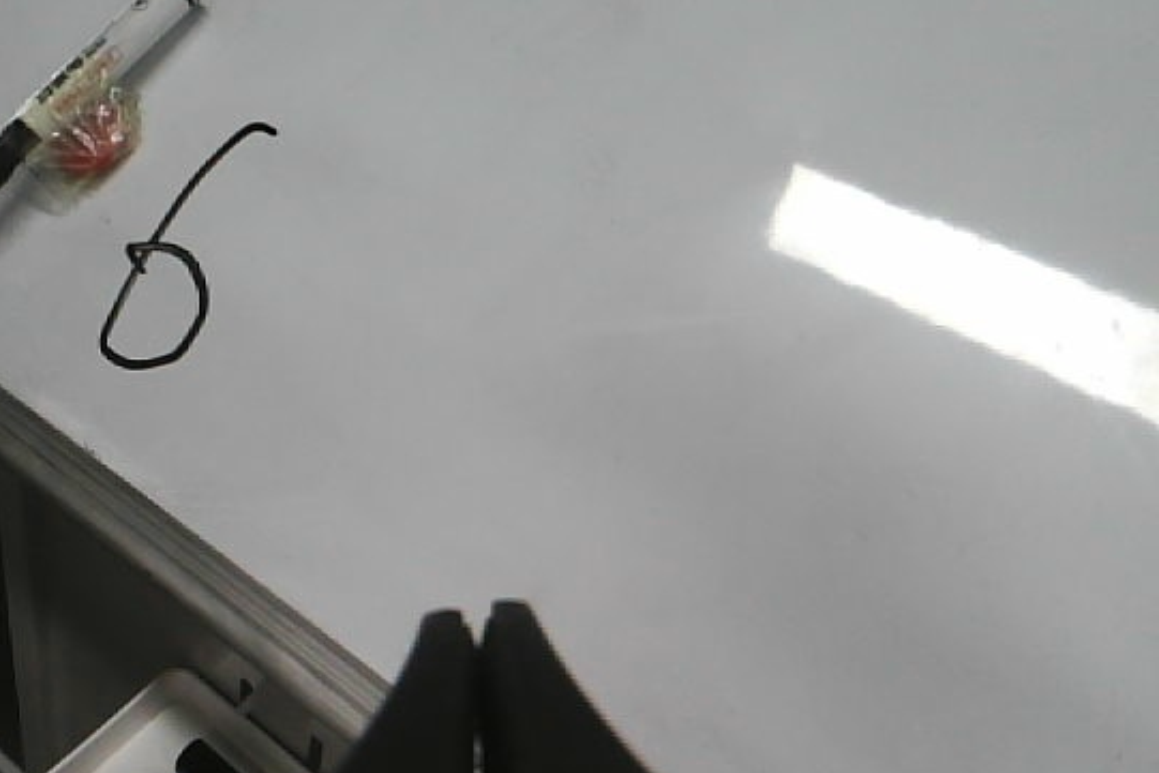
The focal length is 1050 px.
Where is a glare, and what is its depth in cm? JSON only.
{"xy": [937, 270], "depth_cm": 31.2}
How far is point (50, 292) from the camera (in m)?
0.386
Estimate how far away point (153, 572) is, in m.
0.342
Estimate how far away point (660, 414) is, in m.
0.323
